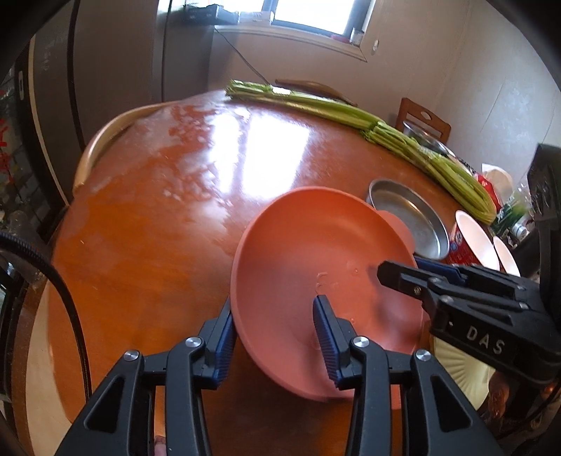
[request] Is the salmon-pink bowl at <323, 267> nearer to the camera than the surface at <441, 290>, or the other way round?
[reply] the surface at <441, 290>
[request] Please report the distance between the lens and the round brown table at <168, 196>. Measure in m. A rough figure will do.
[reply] 0.20 m
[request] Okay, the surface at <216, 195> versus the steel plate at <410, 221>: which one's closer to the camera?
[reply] the surface at <216, 195>
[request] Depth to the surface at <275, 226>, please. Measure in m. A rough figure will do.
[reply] 0.15 m
